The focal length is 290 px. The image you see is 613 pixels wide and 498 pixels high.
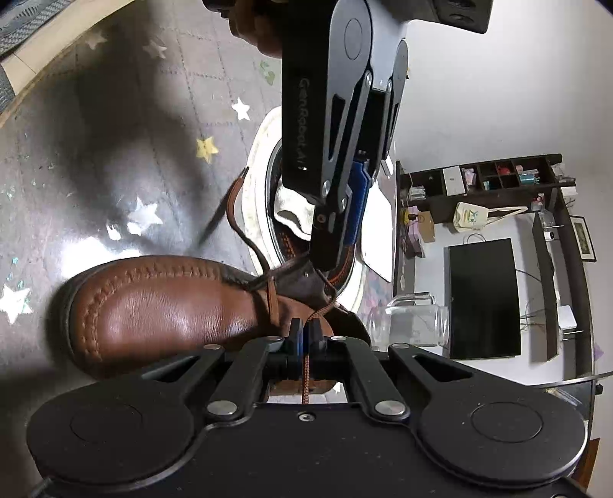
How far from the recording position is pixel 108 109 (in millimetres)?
125

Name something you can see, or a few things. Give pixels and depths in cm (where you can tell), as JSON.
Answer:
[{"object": "thin brown shoelace", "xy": [306, 377]}, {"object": "brown leather shoe", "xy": [165, 306], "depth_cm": 11.7}]

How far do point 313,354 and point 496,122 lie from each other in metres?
2.494

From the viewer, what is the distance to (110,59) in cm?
11.8

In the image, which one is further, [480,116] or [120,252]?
[480,116]

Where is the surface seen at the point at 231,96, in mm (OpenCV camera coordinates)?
(-67, -139, 220)

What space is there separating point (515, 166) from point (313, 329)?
9.044ft

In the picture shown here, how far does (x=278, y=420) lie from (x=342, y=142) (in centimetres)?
9.5

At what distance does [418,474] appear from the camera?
0.112 ft

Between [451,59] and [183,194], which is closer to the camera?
[183,194]

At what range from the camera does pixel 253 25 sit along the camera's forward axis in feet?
0.316

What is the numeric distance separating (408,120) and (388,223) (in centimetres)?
184.8

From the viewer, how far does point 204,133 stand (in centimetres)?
19.4

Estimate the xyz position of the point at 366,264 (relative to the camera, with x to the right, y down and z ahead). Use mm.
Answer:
(95, 18, 459)

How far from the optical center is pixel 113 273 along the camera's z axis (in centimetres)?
10.5

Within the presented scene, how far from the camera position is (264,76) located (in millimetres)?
261

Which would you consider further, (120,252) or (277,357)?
(120,252)

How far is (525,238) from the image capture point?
195.1cm
